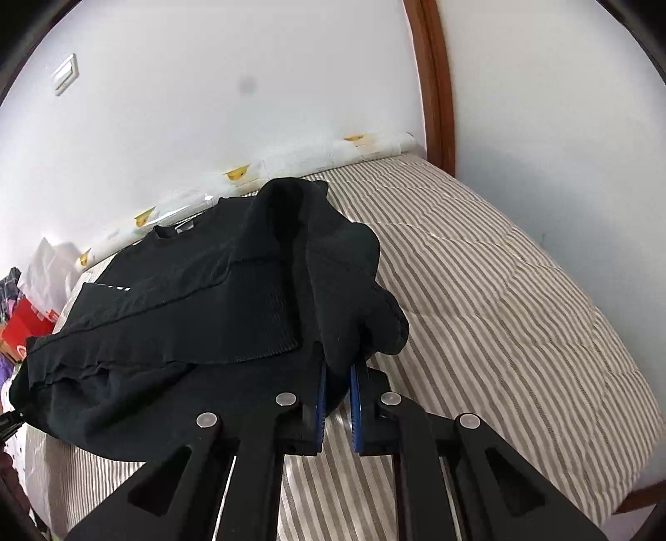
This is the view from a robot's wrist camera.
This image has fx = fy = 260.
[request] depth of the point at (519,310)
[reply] 18.3 centimetres.
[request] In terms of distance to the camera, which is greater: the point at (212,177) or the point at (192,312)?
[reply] The point at (212,177).
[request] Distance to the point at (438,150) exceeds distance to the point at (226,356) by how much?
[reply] 32.0 centimetres.
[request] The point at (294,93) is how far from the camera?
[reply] 39.6 centimetres.
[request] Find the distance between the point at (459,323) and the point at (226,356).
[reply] 18.1 centimetres.
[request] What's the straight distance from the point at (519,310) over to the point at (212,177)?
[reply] 55.5 centimetres.
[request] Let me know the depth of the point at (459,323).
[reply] 19.0 centimetres.
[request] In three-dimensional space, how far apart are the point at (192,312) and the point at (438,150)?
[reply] 55.1 centimetres.
